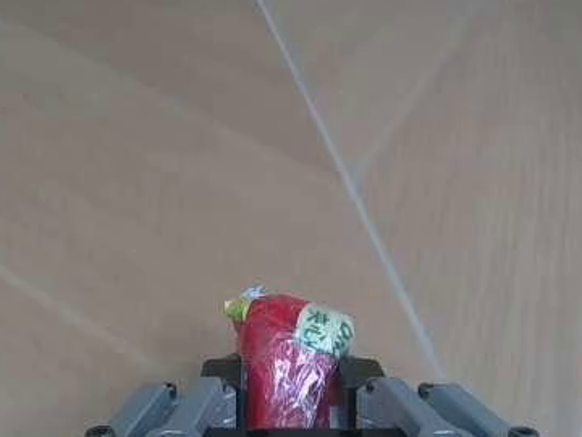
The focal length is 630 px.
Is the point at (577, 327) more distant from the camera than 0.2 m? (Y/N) Y
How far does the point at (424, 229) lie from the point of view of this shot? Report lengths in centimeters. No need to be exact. 33 cm, roughly.
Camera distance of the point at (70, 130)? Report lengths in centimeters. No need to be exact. The depth is 33 cm.
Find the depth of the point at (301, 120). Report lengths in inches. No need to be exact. The depth is 15 in.
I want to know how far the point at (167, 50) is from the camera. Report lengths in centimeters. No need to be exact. Estimated at 39 cm.
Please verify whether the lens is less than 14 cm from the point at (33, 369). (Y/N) N
